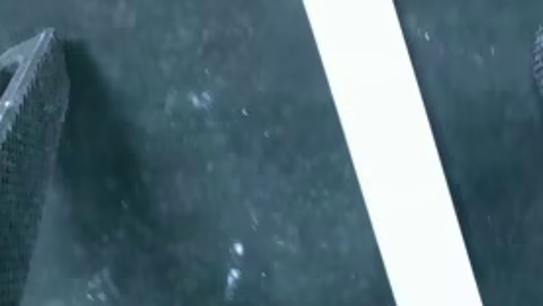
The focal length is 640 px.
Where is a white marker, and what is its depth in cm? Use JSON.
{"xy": [363, 87], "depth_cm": 12.4}
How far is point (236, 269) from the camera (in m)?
0.13
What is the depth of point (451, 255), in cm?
12.5
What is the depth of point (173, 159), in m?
0.13
